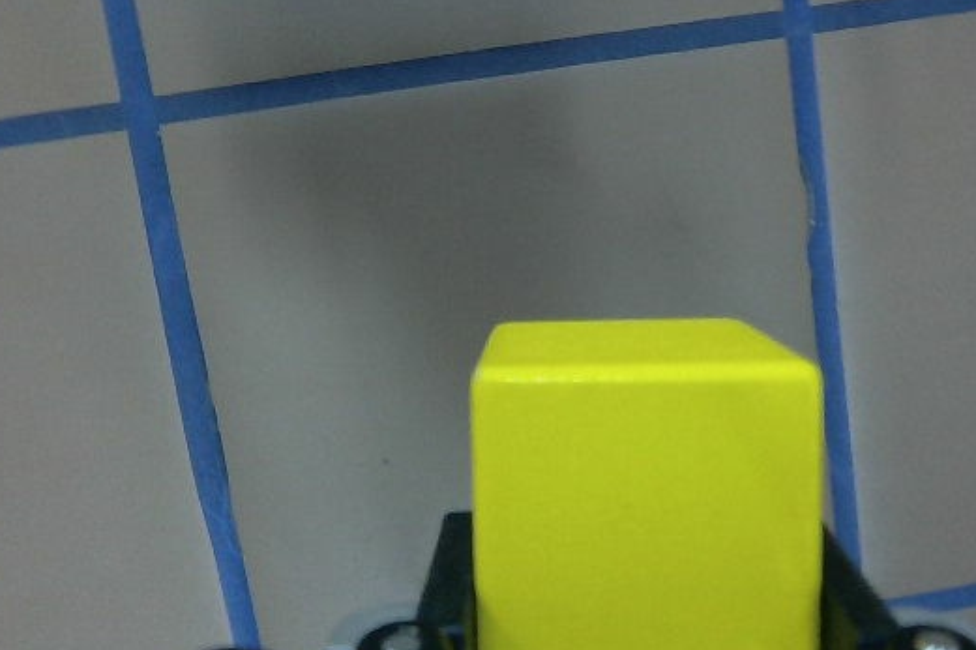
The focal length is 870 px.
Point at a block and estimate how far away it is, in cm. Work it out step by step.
Pixel: (649, 450)
Endpoints: (473, 515), (820, 510)
Apparent size = √((820 − 473)² + (515 − 510)²) = 347 px
Real size ≈ 4.9 cm
Distance = focal length × real size ÷ apparent size = 870 × 4.9 ÷ 347 = 12.3 cm
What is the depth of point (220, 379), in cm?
33.2
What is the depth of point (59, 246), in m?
0.319
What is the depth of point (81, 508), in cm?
33.1
